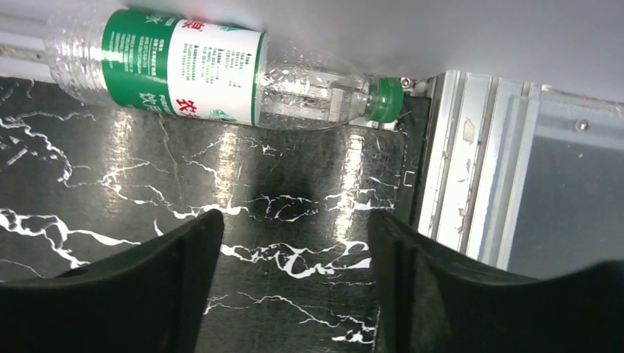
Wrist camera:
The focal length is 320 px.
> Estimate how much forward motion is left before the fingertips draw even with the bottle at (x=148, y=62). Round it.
About 4 inches.
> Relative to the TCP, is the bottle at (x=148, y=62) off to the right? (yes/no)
No.
